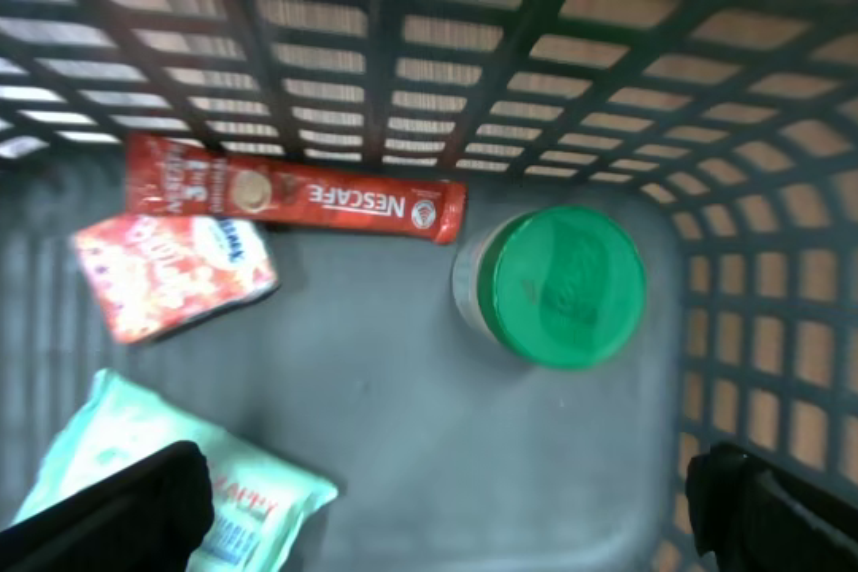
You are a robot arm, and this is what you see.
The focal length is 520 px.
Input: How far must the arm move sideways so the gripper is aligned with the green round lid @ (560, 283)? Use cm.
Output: right by 4.1 cm
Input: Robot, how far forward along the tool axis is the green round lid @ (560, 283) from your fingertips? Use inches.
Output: 4.5 in
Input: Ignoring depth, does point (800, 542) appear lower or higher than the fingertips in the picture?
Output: lower
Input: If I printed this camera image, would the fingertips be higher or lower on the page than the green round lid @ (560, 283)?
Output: lower
